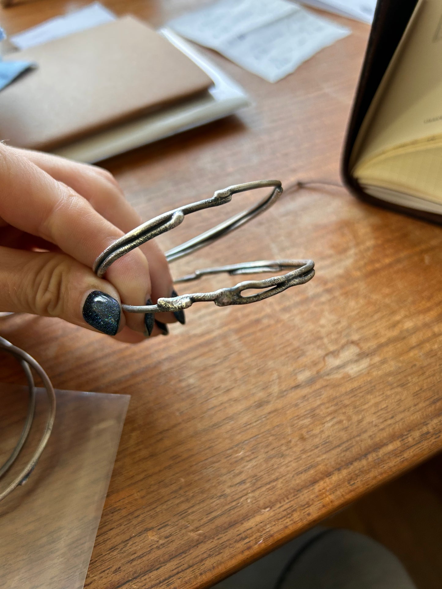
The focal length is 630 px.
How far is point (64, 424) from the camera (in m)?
0.331
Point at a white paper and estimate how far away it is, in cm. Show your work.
Position in the image: (283, 44)
Edge pixels: (228, 58), (349, 29)
Apparent span = √((349 - 228)² + (58 - 29)²) = 124 px
True span ≈ 11.5 cm
Depth = focal length × true span / apparent span = 630 × 11.5 / 124 = 58.4 cm
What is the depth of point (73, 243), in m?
0.319
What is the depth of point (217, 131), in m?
0.497
